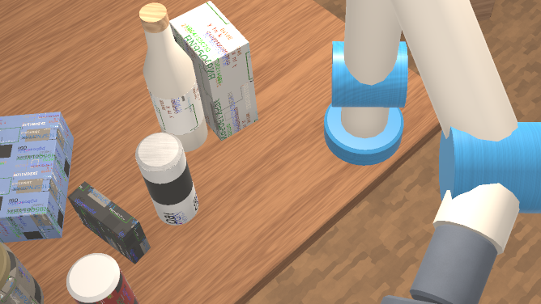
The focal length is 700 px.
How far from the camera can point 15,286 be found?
75.0cm

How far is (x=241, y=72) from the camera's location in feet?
2.838

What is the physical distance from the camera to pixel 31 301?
78.9 cm

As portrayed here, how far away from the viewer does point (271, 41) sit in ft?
3.423

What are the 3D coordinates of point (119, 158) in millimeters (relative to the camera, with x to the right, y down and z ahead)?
(-202, 8, 941)

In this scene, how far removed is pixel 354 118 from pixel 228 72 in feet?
0.544

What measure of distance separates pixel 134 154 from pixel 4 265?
25.6cm

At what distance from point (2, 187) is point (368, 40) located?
1.548ft

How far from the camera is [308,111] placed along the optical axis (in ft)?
3.169

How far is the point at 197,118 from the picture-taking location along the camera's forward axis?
2.947 feet

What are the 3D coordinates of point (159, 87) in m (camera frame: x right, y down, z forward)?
(-0.132, -0.076, 0.828)

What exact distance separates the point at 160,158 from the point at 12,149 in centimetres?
22.8

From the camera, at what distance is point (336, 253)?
163.7 cm

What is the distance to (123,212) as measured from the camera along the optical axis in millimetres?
812

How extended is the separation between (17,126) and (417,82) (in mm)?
543

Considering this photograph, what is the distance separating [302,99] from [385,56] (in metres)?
0.243

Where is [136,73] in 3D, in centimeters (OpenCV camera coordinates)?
(-19.5, -11.5, 102.3)

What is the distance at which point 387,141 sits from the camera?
0.889 metres
